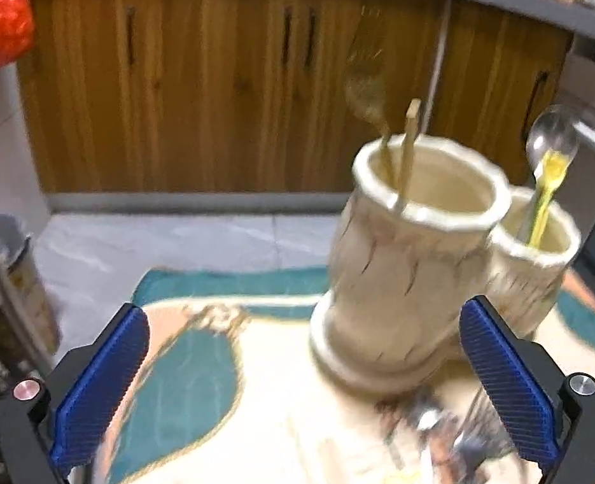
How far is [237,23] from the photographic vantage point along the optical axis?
851 mm

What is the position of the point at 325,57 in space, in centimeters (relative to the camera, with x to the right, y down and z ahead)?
(7.2, -47.6, 93.8)

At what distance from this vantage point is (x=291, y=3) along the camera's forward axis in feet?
2.73

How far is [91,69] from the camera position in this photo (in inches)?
33.81

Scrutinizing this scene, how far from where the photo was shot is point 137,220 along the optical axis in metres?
1.17

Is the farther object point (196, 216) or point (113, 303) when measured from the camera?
point (196, 216)

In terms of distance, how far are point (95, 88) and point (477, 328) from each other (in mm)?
1079

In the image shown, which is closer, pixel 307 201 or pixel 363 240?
pixel 363 240

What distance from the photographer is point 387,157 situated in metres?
0.21

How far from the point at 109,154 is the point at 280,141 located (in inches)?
19.99

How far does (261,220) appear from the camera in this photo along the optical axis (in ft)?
4.06

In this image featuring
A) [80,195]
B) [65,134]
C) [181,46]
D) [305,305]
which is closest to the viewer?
[305,305]

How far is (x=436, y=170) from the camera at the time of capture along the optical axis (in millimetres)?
221

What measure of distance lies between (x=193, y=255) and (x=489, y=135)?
0.83m

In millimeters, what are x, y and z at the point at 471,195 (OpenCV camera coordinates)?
(101, -25, 212)

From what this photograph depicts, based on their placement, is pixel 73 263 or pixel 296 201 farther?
pixel 296 201

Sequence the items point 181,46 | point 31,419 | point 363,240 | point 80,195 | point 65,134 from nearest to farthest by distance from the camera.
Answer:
point 31,419 < point 363,240 < point 181,46 < point 65,134 < point 80,195

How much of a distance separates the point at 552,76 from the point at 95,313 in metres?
1.13

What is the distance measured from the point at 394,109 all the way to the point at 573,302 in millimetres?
858

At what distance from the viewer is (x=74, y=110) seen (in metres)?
0.92

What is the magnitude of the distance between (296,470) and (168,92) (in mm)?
963

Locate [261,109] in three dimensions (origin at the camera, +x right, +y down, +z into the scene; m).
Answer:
(-0.099, -0.354, 1.009)

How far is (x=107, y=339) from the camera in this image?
9.1cm
